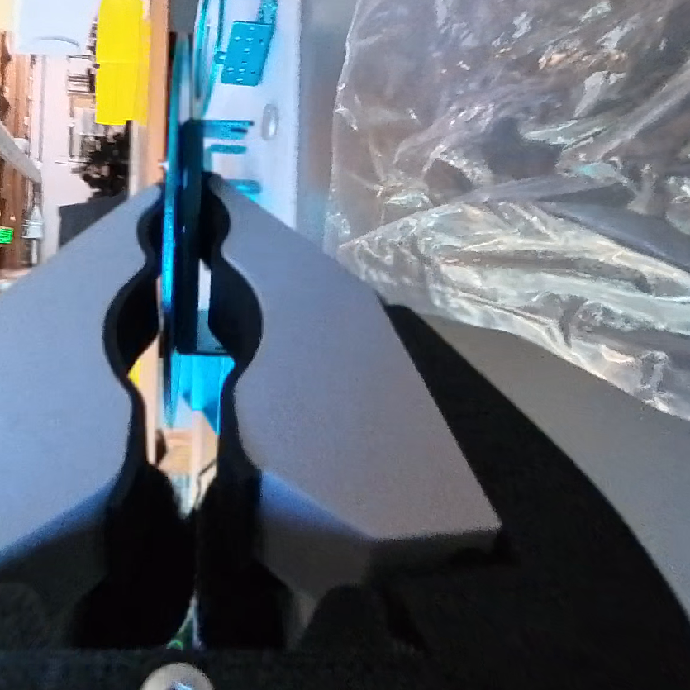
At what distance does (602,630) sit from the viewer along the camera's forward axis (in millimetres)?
70

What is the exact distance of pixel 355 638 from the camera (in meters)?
0.063

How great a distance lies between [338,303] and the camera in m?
0.099

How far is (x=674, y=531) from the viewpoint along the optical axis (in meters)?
0.137

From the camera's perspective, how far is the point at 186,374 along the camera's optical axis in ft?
1.586

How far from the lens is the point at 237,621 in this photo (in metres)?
0.119

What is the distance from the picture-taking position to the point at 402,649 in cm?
6.6

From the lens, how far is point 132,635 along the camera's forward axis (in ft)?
0.295

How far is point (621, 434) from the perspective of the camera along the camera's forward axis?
5.76 inches

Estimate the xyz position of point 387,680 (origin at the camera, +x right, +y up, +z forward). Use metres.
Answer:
(0.002, -0.025, 0.058)
